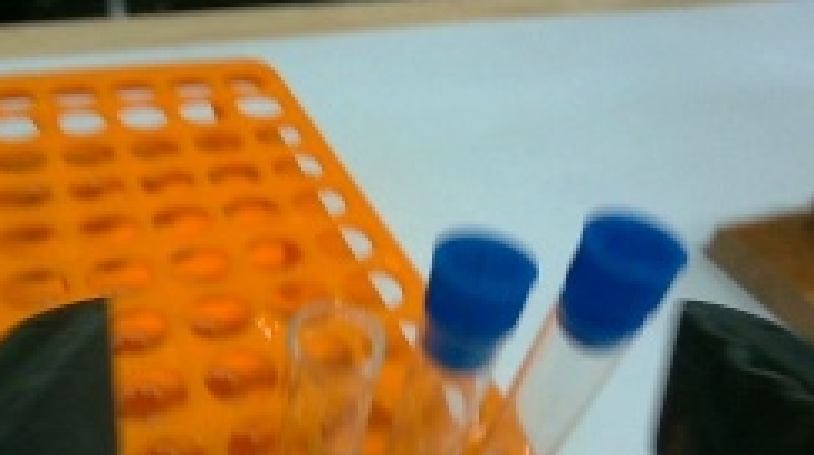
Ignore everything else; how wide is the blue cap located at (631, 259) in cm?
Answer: 1.4
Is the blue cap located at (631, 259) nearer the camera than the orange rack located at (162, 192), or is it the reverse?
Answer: blue cap
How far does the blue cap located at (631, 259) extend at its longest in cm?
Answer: 2.1
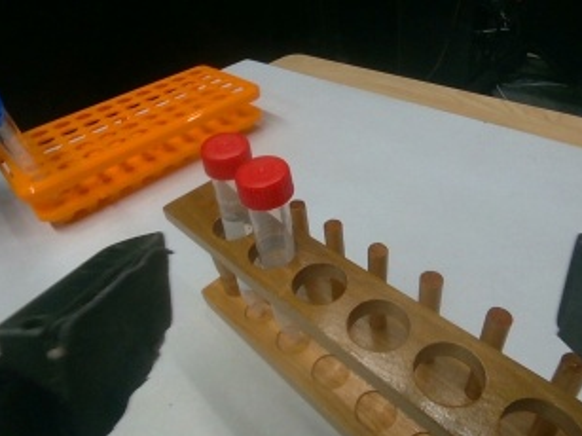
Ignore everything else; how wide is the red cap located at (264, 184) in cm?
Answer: 2.0
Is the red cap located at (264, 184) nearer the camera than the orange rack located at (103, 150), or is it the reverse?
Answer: red cap
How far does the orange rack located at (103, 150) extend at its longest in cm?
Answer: 23.7
